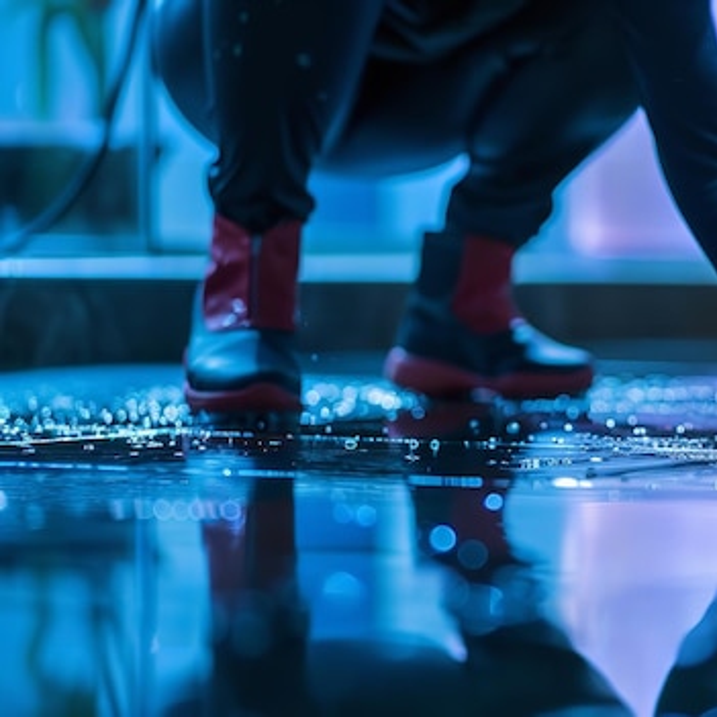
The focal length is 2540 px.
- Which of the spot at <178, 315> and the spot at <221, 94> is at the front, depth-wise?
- the spot at <221, 94>
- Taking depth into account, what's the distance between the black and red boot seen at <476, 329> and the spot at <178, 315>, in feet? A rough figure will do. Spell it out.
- four feet
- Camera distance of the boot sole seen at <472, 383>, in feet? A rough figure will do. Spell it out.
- twelve feet
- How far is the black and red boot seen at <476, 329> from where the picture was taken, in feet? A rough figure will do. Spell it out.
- twelve feet
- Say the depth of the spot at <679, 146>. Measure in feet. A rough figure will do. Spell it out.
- nine feet
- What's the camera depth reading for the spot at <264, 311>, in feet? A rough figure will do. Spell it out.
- eleven feet
